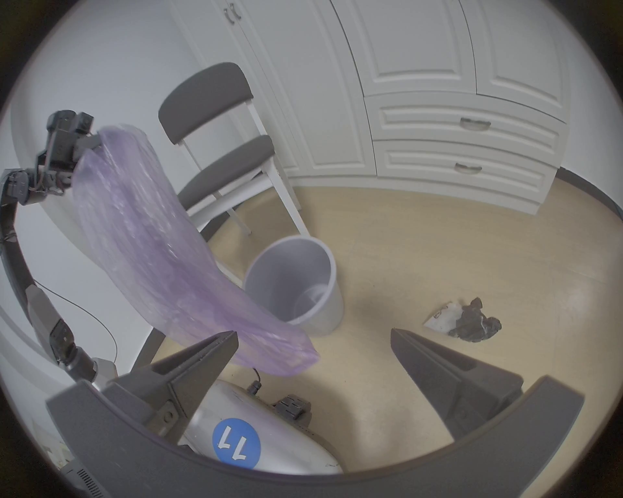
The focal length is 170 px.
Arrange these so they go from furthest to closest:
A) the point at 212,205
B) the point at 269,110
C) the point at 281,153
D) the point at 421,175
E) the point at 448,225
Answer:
1. the point at 281,153
2. the point at 269,110
3. the point at 421,175
4. the point at 448,225
5. the point at 212,205

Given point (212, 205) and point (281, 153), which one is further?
point (281, 153)

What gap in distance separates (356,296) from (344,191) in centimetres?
60.6

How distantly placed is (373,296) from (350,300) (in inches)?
2.90

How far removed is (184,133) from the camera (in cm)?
48.7

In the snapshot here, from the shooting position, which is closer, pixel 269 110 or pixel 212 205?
pixel 212 205

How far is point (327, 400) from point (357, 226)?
2.067ft

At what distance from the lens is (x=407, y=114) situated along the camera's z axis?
0.450m

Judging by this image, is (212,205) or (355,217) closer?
(212,205)

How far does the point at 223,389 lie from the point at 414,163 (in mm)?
944

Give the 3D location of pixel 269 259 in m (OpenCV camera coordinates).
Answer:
(-0.115, 0.026, 0.447)

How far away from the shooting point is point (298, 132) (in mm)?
740

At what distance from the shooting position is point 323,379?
1.297 feet

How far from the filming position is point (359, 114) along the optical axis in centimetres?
54.4

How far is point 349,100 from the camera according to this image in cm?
51.1

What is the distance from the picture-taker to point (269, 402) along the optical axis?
1.276ft

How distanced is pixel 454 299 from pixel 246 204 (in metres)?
1.344

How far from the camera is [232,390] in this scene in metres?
0.244

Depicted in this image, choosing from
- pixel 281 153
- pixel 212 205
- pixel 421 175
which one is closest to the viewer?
pixel 212 205

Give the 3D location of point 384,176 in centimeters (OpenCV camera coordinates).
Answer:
(34.5, -34.9, 72.9)

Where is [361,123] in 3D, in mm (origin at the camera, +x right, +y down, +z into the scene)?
(203, -512, 567)

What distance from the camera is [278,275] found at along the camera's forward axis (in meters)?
0.490

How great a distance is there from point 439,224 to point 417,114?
417mm
